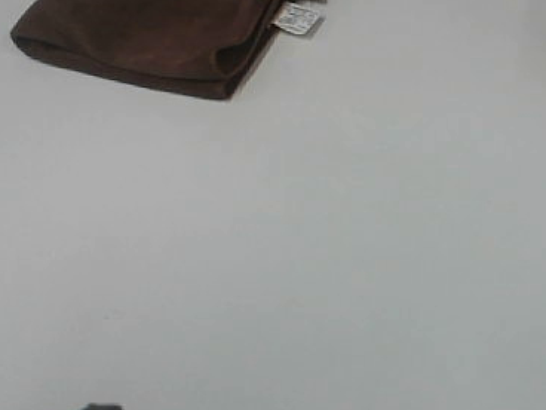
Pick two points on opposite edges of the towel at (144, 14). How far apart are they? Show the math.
Physical size ≈ 19.7 cm
Opposite edges: (22, 14), (322, 14)
Apparent size = 322 - 22 = 300 px
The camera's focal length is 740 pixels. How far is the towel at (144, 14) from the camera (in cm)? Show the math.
Depth = focal length * physical size / apparent size = 740 * 19.7 / 300 = 48.6 cm
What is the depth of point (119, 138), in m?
0.449
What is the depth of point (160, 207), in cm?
42.2
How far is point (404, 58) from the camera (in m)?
0.474
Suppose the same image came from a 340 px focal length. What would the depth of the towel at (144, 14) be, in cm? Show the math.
Depth = focal length * physical size / apparent size = 340 * 19.7 / 300 = 22.3 cm
